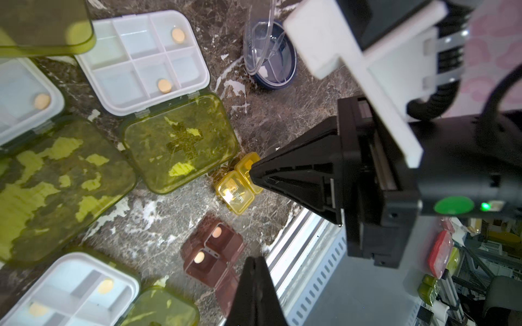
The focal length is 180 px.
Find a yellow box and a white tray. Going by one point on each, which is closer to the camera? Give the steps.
Yellow box: pixel (232, 189), depth ≈ 19.1 cm
White tray: pixel (134, 56), depth ≈ 15.1 cm
Comparison: 15.1 < 19.1
Closer: white tray
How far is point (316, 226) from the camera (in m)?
0.290
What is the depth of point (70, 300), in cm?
13.9
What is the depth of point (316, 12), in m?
0.072
